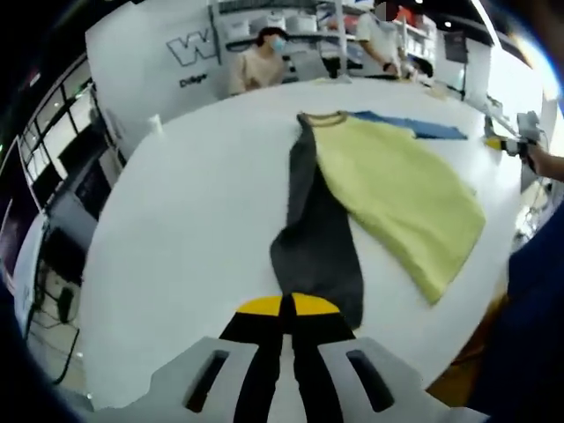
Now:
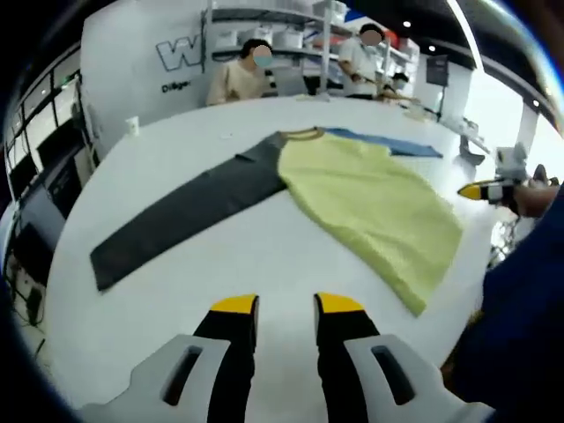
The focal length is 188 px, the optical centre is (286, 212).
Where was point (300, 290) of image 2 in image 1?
[144, 241]
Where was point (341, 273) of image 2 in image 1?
[161, 234]
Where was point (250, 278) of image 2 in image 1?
[132, 236]
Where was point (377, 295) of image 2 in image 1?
[169, 248]
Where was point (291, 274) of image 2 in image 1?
[144, 234]
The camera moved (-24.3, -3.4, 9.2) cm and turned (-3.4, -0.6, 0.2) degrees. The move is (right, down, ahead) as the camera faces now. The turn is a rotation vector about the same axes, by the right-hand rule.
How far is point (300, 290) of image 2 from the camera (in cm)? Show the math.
In image 1: (144, 241)
Lens distortion: too large to triangulate
Depth ≈ 15.4 cm
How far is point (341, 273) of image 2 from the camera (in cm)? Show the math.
In image 1: (161, 234)
Lens distortion: too large to triangulate
Depth ≈ 15.8 cm
